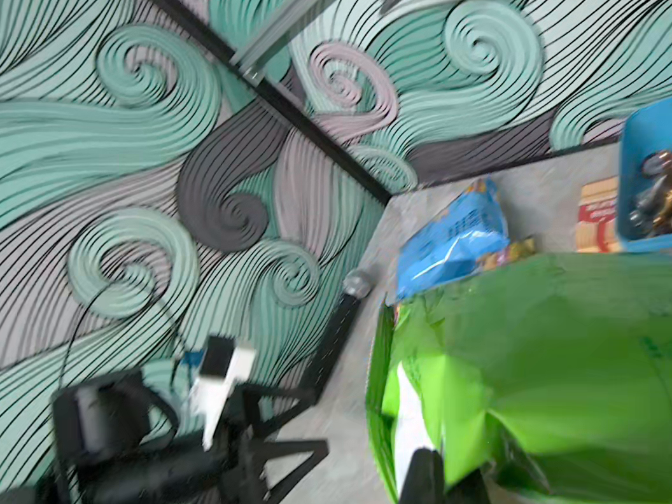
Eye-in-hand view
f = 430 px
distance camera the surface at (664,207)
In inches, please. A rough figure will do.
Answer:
Somewhere near 15 inches.
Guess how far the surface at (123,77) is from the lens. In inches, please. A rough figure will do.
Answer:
The camera is 31 inches from the surface at (123,77).
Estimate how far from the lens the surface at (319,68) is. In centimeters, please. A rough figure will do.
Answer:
I'd say 77 centimeters.
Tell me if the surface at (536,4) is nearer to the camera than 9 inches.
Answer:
No.
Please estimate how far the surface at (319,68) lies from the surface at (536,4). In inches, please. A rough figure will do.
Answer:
It's about 16 inches.
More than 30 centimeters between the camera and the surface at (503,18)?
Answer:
Yes.
